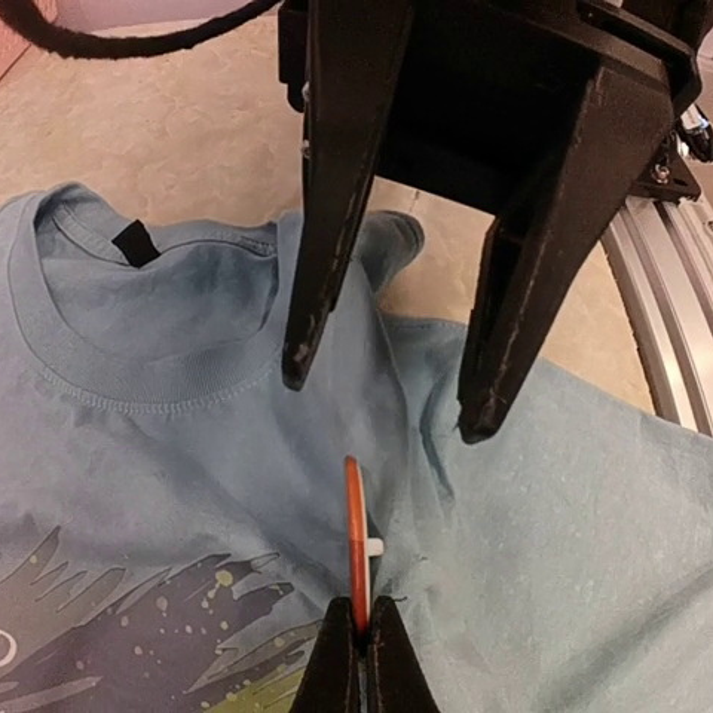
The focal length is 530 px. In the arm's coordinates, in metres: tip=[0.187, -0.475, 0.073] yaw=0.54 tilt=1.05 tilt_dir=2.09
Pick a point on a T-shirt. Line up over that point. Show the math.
T-shirt: pixel (112, 493)
Going straight down, the gripper lands at: (351, 636)
Error right in the picture ≈ -0.082 m
Error up in the picture ≈ 0.044 m
Picture right, in the arm's axes = (cos(yaw), sin(yaw)) = (cos(0.54), sin(0.54)) = (0.858, 0.514)
Picture up, in the arm's axes = (-sin(yaw), cos(yaw)) = (-0.514, 0.858)
Move = error right × picture right + error up × picture up = -0.082 × (0.858, 0.514) + 0.044 × (-0.514, 0.858) = (-0.093, -0.004) m
New position = tip + move = (0.187, -0.475) + (-0.093, -0.004) = (0.094, -0.479) m
Length of the move = √((-0.093)² + (-0.004)²) = 0.093 m
Lined up already (within 0.02 m)? 0.093 ≥ 0.02, so no
